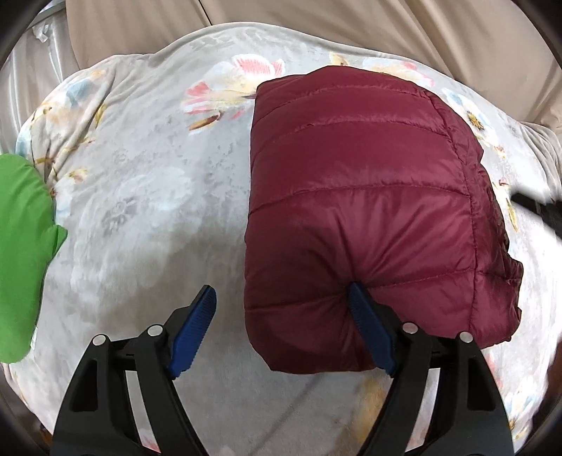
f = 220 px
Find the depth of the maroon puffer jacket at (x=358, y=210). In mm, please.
115mm
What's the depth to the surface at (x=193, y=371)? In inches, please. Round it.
6in
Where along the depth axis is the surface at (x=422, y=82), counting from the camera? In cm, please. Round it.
30cm
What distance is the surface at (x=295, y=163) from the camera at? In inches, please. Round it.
5in
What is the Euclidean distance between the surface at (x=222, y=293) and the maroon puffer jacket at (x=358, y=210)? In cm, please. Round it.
14cm
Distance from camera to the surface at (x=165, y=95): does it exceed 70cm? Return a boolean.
false
